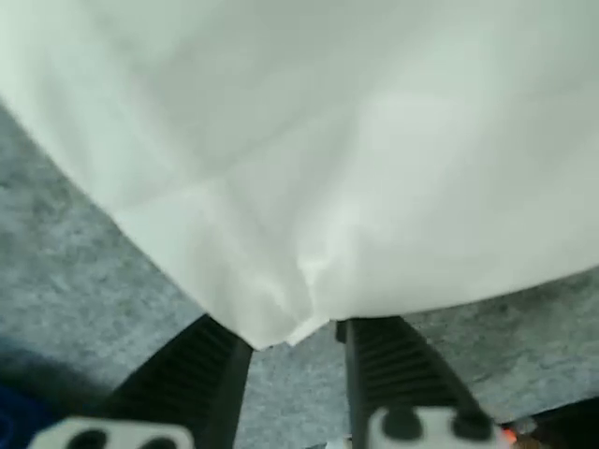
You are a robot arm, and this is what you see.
1. Check whether the distance from the camera to the spot at [80, 369] is below 7 inches.
yep
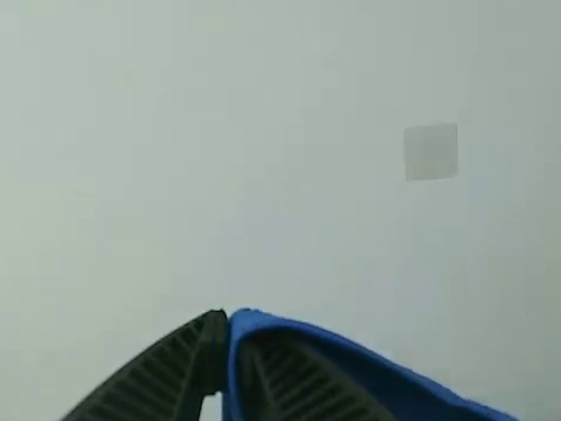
2. Check whether the distance from the camera to the spot at [94, 56] is below 10 inches.
nope
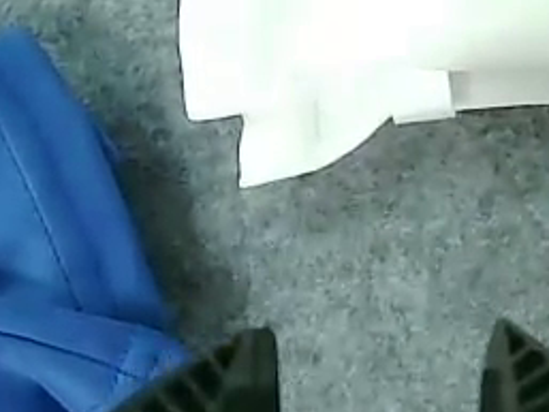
3. Check whether the distance from the camera to the spot at [135, 378] is below 11 inches.
yep
